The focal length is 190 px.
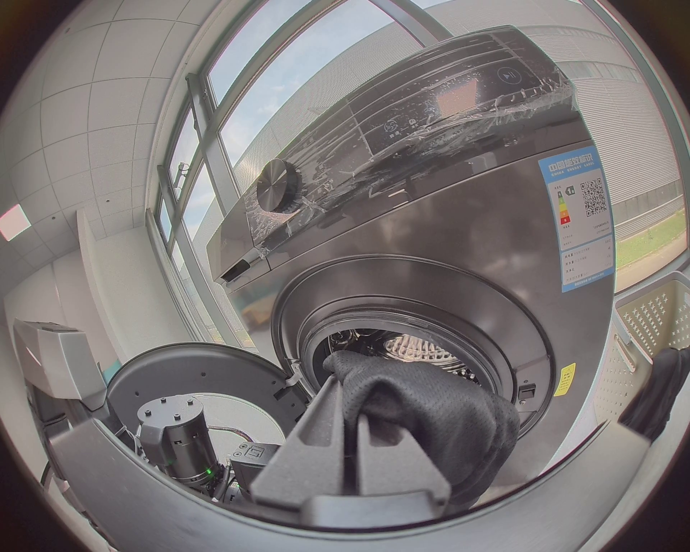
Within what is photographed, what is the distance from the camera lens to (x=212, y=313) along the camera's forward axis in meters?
2.046

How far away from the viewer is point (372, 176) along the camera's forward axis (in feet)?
0.459

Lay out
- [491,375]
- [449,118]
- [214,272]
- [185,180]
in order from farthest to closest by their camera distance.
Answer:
[185,180] → [214,272] → [491,375] → [449,118]

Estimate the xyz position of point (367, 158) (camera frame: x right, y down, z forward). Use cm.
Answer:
(1.7, -9.5, 13.5)

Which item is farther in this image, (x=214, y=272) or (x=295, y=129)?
(x=295, y=129)

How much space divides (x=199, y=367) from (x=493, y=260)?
0.407m

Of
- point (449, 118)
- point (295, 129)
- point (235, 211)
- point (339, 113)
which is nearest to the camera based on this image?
point (449, 118)

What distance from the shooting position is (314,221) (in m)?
0.185

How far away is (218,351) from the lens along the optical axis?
0.266m

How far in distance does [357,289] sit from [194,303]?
343.5 centimetres

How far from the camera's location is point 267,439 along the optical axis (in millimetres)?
260

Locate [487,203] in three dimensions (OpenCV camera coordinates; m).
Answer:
(0.106, -0.054, 0.113)

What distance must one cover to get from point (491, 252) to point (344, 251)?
5.23 inches

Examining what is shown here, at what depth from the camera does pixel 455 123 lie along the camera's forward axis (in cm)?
9.5

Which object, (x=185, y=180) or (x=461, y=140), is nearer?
(x=461, y=140)

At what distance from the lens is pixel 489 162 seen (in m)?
0.101

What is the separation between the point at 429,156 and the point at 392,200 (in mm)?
46

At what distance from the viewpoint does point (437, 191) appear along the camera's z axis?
127mm

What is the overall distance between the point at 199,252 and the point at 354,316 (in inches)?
94.89

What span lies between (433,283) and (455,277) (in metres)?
0.021

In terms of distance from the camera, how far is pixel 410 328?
189mm

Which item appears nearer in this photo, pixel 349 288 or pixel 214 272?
pixel 349 288

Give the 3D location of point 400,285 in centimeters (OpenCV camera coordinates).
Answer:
(5.4, 0.9, 18.0)
